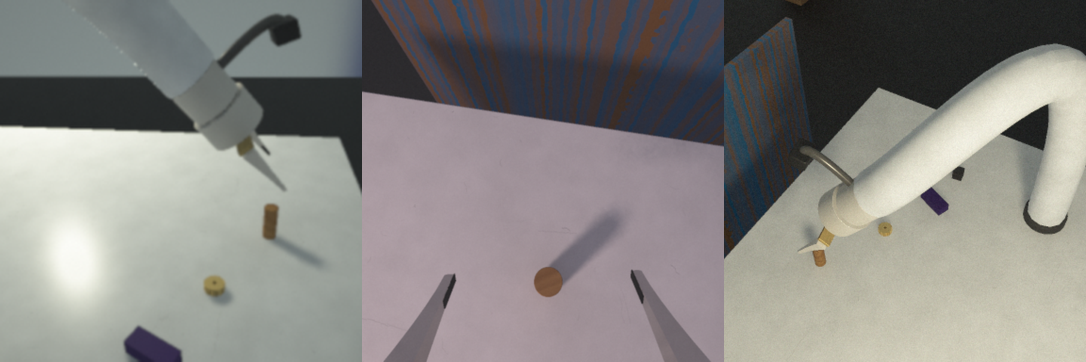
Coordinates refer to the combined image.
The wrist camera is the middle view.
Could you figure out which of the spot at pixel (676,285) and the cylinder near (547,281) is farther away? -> The spot at pixel (676,285).
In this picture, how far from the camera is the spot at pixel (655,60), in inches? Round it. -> Roughly 23 inches.
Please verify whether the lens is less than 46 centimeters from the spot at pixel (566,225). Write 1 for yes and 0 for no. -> 1
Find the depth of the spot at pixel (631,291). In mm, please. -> Roughly 277 millimeters.
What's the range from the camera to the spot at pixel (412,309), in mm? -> Roughly 278 millimeters.
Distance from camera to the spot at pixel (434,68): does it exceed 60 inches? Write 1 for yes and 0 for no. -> 0
